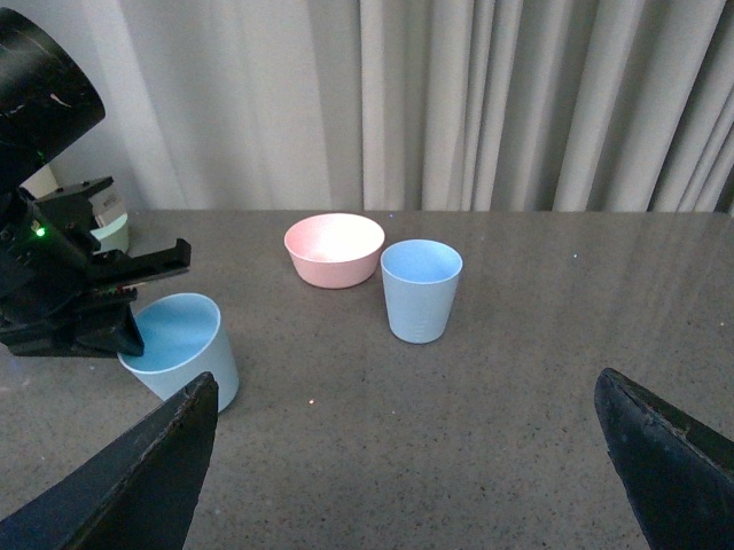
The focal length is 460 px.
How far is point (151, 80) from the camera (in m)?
0.619
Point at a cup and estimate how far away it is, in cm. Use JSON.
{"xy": [421, 269], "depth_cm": 47.5}
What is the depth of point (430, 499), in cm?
32.1
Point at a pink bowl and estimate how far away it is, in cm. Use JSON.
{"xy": [333, 246], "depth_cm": 60.5}
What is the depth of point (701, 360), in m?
0.435
